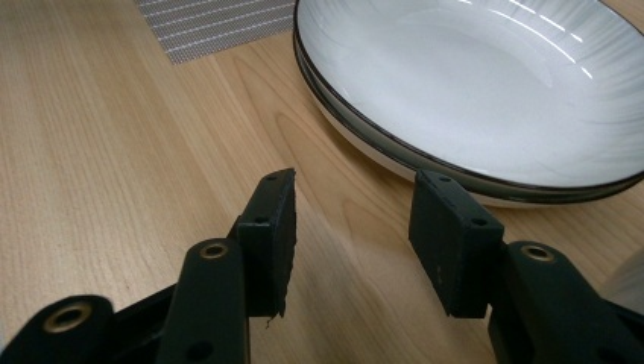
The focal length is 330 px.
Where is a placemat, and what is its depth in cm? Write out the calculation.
Pixel: (202, 26)
Endpoints: (152, 31), (284, 31)
Apparent size = 284 − 152 = 132 px
Physical size ≈ 7.9 cm
Depth = focal length × physical size / apparent size = 330 × 7.9 / 132 = 19.8 cm
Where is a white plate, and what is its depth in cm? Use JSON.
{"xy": [497, 82], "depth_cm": 18.2}
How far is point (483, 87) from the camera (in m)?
0.180
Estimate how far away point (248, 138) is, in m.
0.159
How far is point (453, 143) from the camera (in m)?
0.155
